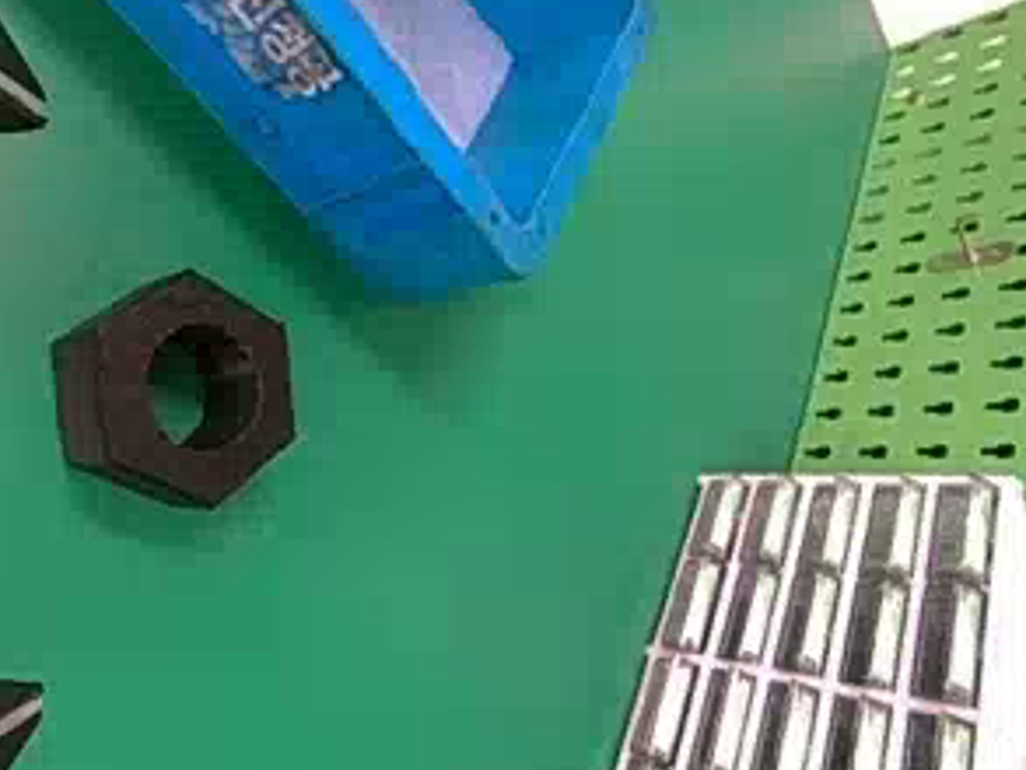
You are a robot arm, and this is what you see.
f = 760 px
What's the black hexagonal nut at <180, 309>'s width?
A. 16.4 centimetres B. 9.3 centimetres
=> B.
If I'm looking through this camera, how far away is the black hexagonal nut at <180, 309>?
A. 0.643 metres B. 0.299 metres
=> B.
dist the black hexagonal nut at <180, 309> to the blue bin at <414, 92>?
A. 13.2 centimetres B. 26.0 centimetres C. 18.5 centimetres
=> A.
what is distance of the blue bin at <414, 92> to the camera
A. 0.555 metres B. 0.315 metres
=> B.
